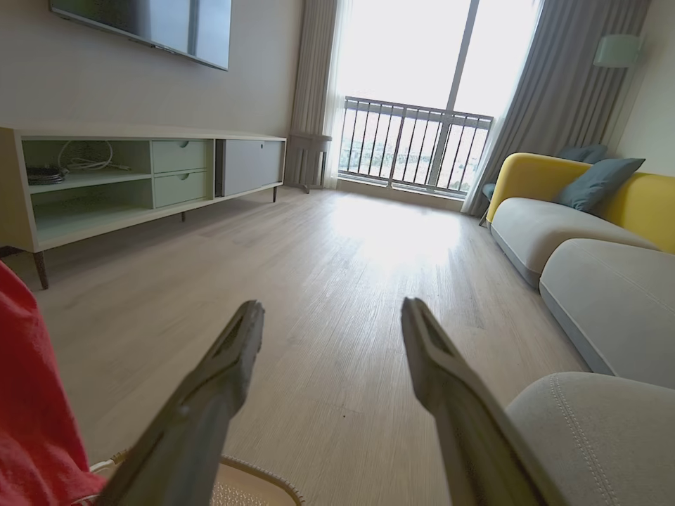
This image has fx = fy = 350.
**Which has the lower depth value, the spot at pixel (593,417) or the spot at pixel (303,290)?**
The spot at pixel (593,417).

**Next, the distance between the spot at pixel (126,122) and the spot at pixel (593,417).**
2.10 meters.

**Farther one, the spot at pixel (609,285) or the spot at pixel (126,122)?**
The spot at pixel (126,122).

**How far does the camera sit from the spot at pixel (569,153)?**
3.20 meters.

**Is the spot at pixel (119,269) less than 0.9 meters out from the lens? Answer yes or no.**
No.

**How far does the spot at pixel (370,326) lie from the point of view of this shot?**
1.22 meters.

